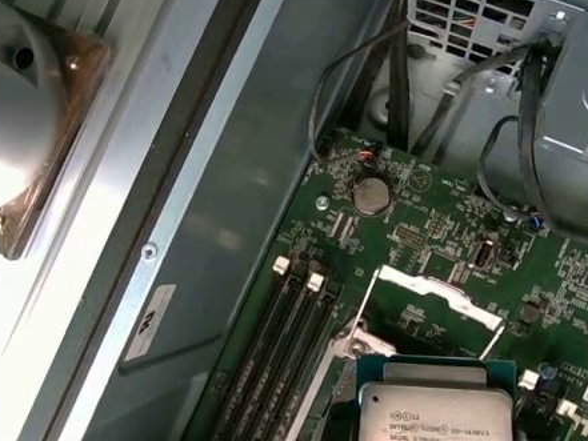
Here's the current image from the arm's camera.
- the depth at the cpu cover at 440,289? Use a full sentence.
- The scene depth at the cpu cover at 440,289 is 0.274 m.
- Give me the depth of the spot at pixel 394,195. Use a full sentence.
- The scene depth at the spot at pixel 394,195 is 0.282 m.
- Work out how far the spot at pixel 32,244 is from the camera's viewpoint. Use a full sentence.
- The photo places the spot at pixel 32,244 at a depth of 0.347 m.
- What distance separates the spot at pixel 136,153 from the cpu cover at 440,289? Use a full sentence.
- From the spot at pixel 136,153 to the cpu cover at 440,289 it is 0.201 m.
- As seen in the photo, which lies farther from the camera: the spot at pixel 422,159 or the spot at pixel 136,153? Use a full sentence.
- Between the spot at pixel 422,159 and the spot at pixel 136,153, the greater distance from the camera belongs to the spot at pixel 136,153.
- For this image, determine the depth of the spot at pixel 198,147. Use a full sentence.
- The camera is separated from the spot at pixel 198,147 by 0.152 m.
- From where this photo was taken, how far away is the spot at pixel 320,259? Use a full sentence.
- By my estimate, the spot at pixel 320,259 is 0.288 m from the camera.
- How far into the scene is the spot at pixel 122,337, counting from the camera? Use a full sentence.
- By my estimate, the spot at pixel 122,337 is 0.152 m from the camera.
